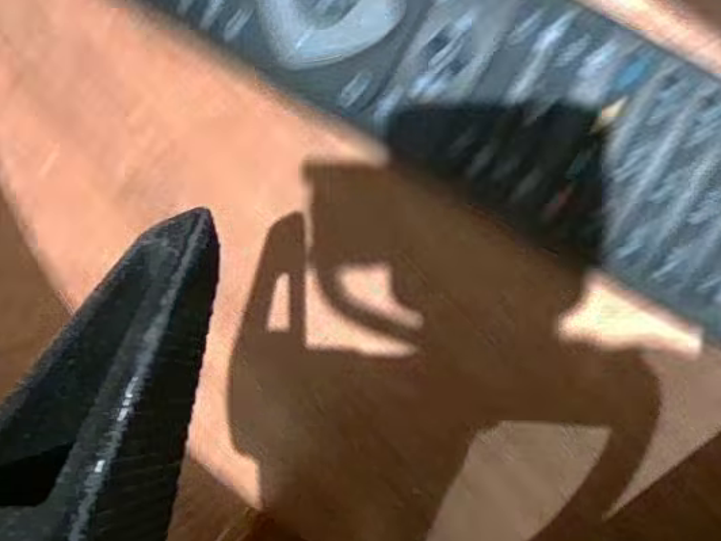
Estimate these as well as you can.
the remote at [441, 54] z-depth ... 19.5 centimeters
pixel [657, 266] z-depth ... 19.0 centimeters
pixel [239, 538]–the remote at [441, 54] distance ... 12.4 centimeters
pixel [124, 138] z distance from camera ... 22.5 centimeters
pixel [263, 82] distance to camera ... 20.7 centimeters
distance from camera to pixel [239, 538] ... 21.4 centimeters
depth reading for pixel [550, 402] ... 20.6 centimeters
camera range to pixel [338, 378] ... 21.8 centimeters
